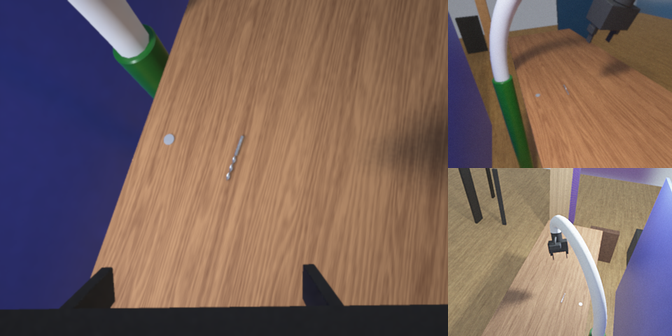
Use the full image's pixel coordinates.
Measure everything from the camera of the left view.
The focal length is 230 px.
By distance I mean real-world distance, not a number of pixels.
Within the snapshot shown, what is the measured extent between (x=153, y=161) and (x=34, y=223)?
454mm

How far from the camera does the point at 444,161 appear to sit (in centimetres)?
28.7

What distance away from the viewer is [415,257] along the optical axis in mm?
269

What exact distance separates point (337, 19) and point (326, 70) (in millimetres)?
94

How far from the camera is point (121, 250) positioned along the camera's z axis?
0.355 metres

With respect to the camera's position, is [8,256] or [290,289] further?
[8,256]

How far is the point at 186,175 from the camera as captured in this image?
1.188 ft

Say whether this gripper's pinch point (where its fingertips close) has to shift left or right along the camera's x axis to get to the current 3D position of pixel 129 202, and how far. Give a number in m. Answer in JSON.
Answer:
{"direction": "left", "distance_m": 0.143}

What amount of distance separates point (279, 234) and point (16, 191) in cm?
60.4

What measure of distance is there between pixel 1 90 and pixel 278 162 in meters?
0.575

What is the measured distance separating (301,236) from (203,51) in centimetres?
34.6

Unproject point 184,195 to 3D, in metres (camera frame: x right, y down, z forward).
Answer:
(-0.060, 0.042, 0.354)

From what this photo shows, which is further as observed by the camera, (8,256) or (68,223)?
(68,223)

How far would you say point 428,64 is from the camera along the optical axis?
0.321m

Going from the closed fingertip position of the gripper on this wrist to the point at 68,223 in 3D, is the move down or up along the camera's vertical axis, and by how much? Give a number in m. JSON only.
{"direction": "down", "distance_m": 0.117}

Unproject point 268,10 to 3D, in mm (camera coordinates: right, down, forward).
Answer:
(77, -273, 408)

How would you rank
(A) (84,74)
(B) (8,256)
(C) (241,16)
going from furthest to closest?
(A) (84,74), (B) (8,256), (C) (241,16)

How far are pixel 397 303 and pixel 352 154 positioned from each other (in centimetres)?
17.8

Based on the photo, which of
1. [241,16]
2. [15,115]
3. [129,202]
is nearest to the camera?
[129,202]

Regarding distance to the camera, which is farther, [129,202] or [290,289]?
[129,202]

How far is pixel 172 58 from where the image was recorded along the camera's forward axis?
430 mm

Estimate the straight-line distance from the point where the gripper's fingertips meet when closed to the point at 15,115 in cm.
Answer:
63.5

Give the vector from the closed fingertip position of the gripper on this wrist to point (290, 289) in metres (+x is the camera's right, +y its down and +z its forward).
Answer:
(0.089, 0.102, 0.193)

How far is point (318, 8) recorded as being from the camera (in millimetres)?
386

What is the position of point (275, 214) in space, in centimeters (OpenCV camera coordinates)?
(6.9, 6.2, 31.7)

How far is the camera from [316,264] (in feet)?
0.952

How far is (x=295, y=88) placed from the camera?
0.358m
